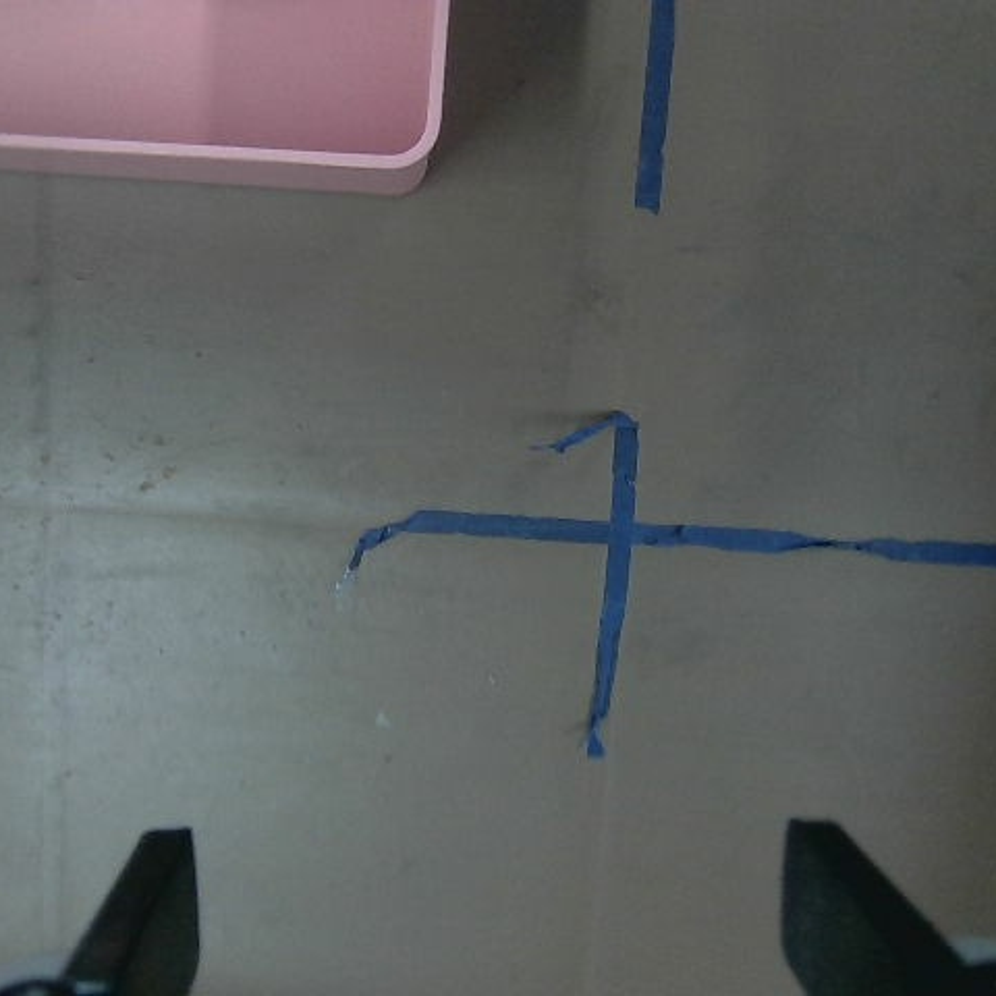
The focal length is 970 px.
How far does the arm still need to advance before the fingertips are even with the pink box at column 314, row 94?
About 0.259m

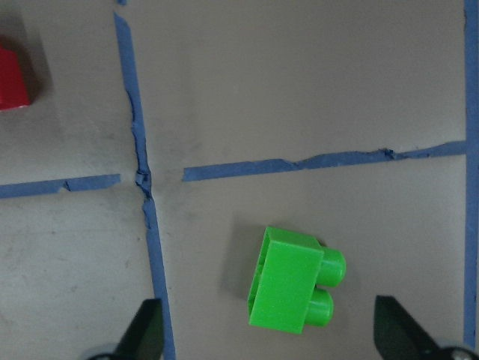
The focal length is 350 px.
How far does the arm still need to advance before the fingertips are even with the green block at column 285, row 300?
About 0.073m

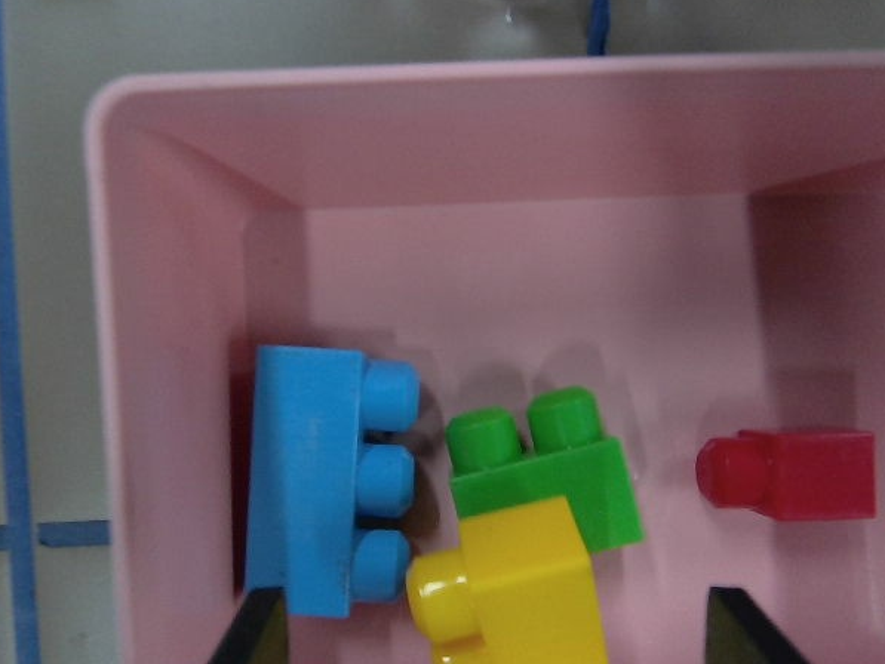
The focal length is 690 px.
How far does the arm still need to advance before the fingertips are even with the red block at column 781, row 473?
About 0.101m

